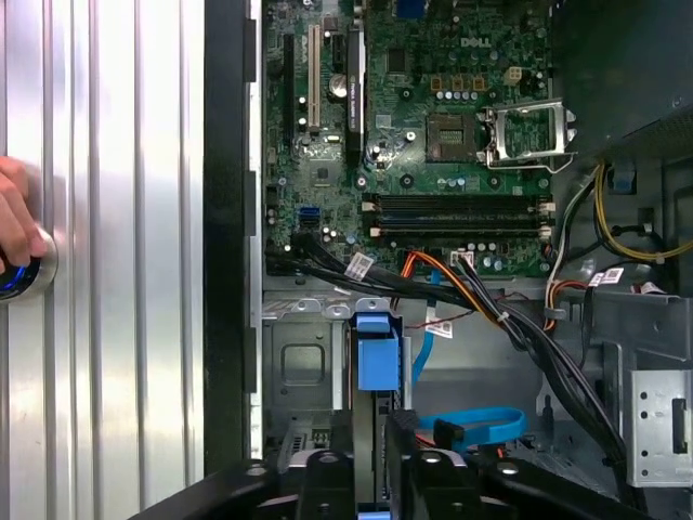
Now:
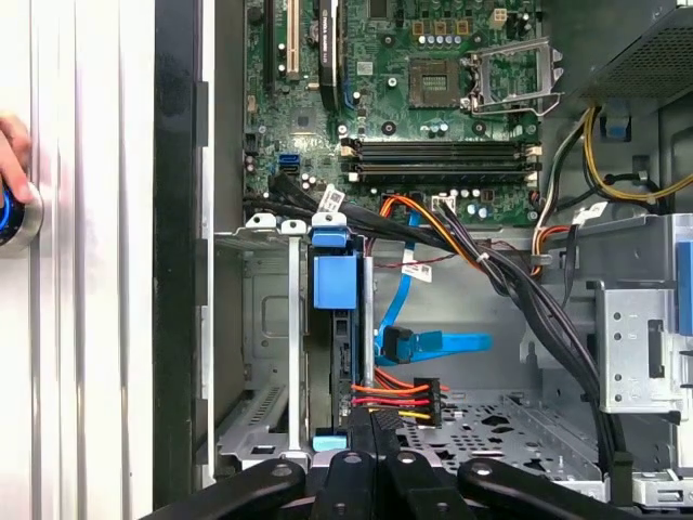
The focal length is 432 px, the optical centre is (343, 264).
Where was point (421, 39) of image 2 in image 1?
[439, 94]
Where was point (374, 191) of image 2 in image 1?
[393, 244]
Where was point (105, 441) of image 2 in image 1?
[122, 489]
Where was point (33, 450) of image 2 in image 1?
[47, 500]
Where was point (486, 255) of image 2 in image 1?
[506, 313]
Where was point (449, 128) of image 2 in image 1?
[466, 182]
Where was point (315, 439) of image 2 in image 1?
[359, 516]
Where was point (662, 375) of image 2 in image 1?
[685, 451]
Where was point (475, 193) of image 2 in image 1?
[491, 246]
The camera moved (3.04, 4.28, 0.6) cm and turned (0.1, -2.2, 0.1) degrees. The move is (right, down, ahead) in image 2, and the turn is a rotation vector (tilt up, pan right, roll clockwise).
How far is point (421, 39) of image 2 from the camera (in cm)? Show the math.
In image 1: (439, 94)
Lens distortion: small
Corrected for the turn = (439, 94) rotated by (-0.1, 2.2, -0.1) degrees = (456, 93)
Disparity in y = 93 - 39 = 54 px
Pixels from centre = 93 - 264 = -171 px
Depth = (focal length * move down - pixels from centre * move ahead) / disparity = (432 * 4.28 - (-171) * 0.6) / 54 = (1848.96 - (-102.6)) / 54 = 1951.56 / 54 = 36.1 cm
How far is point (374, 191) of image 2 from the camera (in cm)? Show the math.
In image 1: (393, 244)
Lens distortion: small
Corrected for the turn = (393, 244) rotated by (-0.1, 2.2, -0.1) degrees = (410, 245)
Disparity in y = 245 - 191 = 54 px
Pixels from centre = 245 - 264 = -19 px
Depth = (focal length * move down - pixels from centre * move ahead) / disparity = (432 * 4.28 - (-19) * 0.6) / 54 = (1848.96 - (-11.4)) / 54 = 1860.36 / 54 = 34.5 cm
